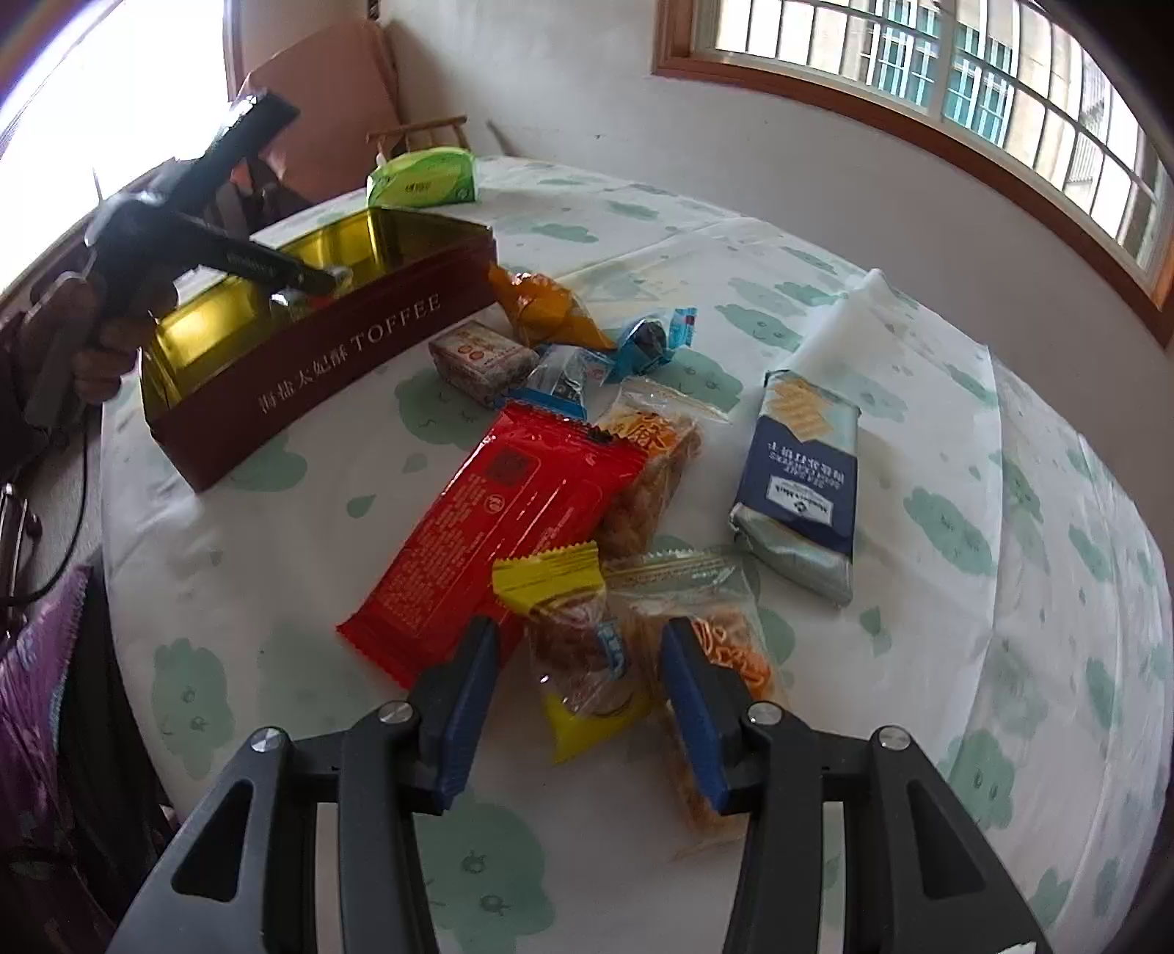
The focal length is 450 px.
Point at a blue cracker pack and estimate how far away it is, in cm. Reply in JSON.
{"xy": [792, 514], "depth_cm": 16.2}
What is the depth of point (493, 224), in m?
0.383
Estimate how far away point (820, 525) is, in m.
0.160
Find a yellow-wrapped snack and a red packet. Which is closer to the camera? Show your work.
Yellow-wrapped snack: at (593, 693), depth ≈ 11.2 cm
Red packet: at (536, 488), depth ≈ 15.0 cm
Compare the depths: 11.2 < 15.0
Closer to the camera: yellow-wrapped snack
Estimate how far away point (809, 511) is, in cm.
16.3
